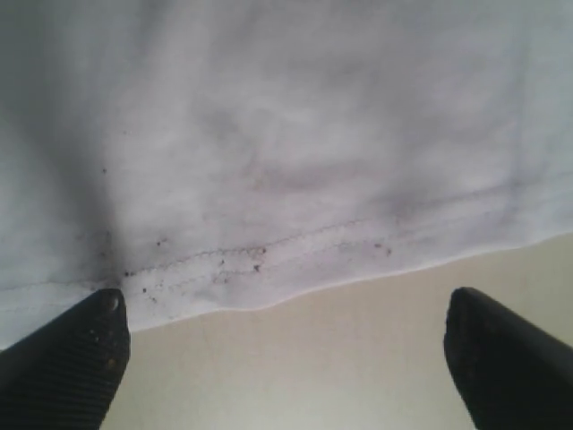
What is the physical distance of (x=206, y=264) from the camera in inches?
5.17

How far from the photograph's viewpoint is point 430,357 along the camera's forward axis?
0.150 m

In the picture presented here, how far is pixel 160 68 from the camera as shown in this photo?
114mm

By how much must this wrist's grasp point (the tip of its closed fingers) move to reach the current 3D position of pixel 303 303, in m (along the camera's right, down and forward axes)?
(0.004, 0.000, 0.019)

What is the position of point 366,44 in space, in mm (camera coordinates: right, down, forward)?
(22, -40, 117)

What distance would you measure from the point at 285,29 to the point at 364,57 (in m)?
0.022

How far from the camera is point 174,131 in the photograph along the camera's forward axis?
0.119 meters

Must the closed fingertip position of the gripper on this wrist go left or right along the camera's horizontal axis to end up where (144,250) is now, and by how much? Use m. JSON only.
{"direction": "left", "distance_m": 0.042}

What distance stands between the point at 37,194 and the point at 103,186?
18 mm

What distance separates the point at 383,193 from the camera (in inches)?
5.12

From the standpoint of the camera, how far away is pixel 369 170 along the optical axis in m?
0.128

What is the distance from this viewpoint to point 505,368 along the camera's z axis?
92 millimetres

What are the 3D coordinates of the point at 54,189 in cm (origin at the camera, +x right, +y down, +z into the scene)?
(-6.3, -0.2, 12.1)

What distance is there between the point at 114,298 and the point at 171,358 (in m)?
0.041

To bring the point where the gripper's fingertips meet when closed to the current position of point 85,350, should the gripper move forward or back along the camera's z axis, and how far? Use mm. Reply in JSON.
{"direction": "back", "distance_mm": 24}

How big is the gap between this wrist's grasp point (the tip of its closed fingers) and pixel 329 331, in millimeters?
28

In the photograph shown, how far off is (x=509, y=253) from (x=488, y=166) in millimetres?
31

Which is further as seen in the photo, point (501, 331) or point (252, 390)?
point (252, 390)

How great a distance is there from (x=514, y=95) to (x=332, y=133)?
52 mm

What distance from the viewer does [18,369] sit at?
0.252ft

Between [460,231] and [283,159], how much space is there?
2.34 inches

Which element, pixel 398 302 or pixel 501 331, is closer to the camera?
pixel 501 331

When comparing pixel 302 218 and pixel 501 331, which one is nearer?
pixel 501 331

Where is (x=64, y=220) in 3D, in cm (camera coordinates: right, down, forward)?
(-6.1, 0.7, 12.4)

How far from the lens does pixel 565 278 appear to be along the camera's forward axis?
145 millimetres
